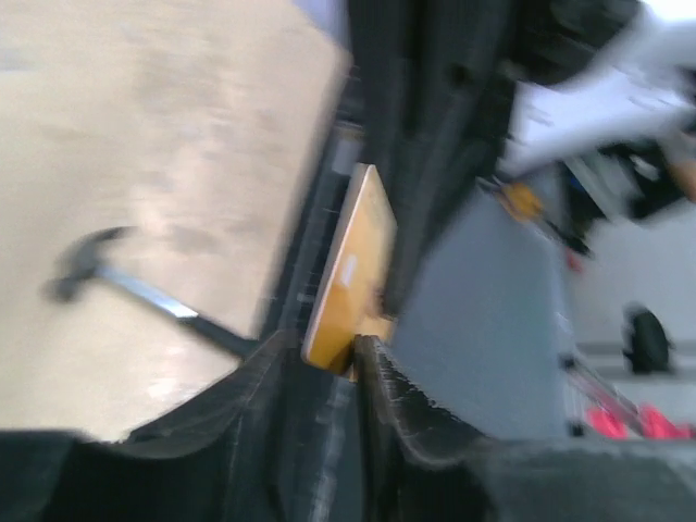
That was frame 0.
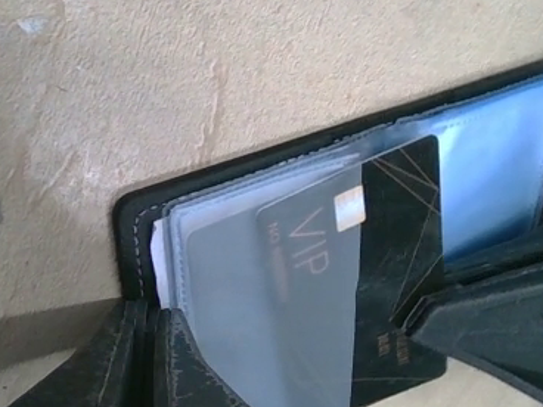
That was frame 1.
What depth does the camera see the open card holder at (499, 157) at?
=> 202 mm
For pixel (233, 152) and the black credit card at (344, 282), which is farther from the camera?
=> The black credit card at (344, 282)
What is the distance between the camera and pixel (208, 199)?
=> 143 mm
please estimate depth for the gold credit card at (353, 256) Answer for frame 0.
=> 131 mm
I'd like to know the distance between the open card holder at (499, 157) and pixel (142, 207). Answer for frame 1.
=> 118 mm
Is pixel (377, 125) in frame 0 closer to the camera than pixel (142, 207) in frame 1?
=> Nope
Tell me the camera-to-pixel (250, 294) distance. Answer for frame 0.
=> 401 mm
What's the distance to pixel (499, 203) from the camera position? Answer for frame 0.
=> 840 mm
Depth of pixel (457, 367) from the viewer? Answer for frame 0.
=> 568 mm
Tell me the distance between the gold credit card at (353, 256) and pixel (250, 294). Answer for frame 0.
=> 284 mm
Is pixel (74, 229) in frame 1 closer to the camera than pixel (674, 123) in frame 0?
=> Yep
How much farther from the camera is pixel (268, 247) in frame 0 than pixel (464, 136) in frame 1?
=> 246 mm
